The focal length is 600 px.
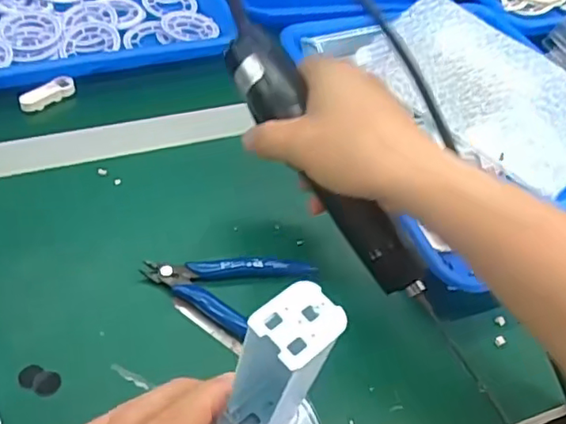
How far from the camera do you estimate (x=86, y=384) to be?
360mm

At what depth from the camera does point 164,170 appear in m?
0.486

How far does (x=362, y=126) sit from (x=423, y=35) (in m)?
0.260

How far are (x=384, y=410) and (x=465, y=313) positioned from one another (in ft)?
0.323

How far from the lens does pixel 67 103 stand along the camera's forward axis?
54.8 centimetres

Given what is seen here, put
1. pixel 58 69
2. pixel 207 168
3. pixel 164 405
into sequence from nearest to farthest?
pixel 164 405 → pixel 207 168 → pixel 58 69

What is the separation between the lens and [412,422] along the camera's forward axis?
37.1 cm

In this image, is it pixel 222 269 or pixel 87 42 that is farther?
pixel 87 42

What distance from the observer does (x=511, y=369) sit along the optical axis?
40.1 cm

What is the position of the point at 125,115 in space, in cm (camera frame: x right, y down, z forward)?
(-15.2, -9.3, 58.1)

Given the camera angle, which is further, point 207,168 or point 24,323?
point 207,168

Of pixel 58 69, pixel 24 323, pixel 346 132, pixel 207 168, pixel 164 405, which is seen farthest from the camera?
pixel 58 69

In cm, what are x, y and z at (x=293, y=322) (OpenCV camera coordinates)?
(0.4, 4.1, 22.6)

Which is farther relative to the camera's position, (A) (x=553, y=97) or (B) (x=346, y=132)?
(A) (x=553, y=97)

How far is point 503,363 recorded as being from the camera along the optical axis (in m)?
0.404

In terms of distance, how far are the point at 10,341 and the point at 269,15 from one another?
404mm

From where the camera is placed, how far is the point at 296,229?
0.470 meters

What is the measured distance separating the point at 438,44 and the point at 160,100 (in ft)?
0.886

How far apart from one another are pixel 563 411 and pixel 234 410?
223 millimetres

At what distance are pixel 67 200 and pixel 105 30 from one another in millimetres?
220

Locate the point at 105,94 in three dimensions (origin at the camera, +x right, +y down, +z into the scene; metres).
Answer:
(-0.167, -0.111, 0.568)

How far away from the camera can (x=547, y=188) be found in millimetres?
466

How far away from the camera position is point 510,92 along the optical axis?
1.697 feet
